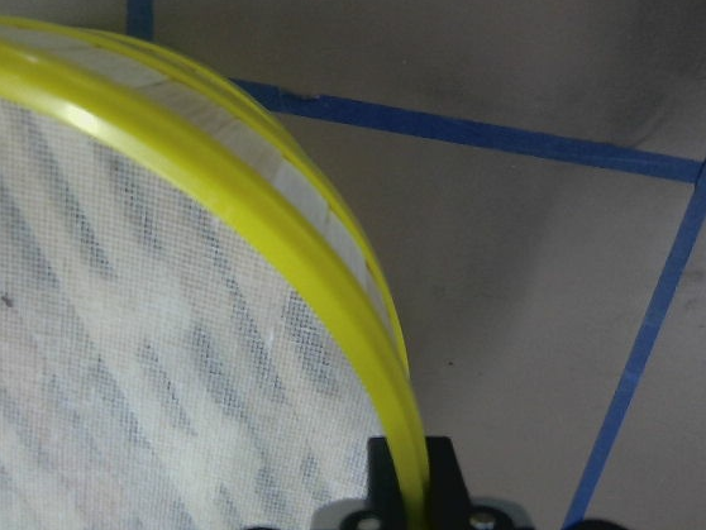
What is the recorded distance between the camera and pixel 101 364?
0.527 feet

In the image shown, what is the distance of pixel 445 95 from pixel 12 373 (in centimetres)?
17.8

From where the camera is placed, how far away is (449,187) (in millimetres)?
248

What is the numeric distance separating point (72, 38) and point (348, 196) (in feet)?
0.431

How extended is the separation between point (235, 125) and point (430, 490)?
94 mm

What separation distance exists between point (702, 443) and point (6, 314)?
1.069 ft

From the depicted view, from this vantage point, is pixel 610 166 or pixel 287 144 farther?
pixel 610 166

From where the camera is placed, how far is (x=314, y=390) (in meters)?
0.160

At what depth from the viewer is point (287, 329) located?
0.504 feet

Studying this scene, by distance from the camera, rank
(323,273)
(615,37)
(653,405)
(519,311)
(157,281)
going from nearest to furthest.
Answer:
(323,273), (157,281), (615,37), (519,311), (653,405)

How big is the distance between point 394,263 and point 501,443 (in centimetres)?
11.6

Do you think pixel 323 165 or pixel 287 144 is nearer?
pixel 287 144

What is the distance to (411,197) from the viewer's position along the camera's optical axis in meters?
0.249

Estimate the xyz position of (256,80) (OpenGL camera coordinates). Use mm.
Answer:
(-38, 72, -229)

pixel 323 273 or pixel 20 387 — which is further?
pixel 20 387

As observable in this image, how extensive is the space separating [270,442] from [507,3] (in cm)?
18.1

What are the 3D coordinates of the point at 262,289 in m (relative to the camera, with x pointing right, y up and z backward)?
(-0.023, -0.006, -0.149)

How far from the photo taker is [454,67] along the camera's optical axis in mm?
230

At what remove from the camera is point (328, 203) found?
14.5 cm

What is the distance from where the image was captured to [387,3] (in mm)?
220

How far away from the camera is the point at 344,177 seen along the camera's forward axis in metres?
0.245

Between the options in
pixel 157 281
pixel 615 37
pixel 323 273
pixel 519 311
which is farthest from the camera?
pixel 519 311

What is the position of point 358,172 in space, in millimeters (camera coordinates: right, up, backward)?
(2, 39, -244)
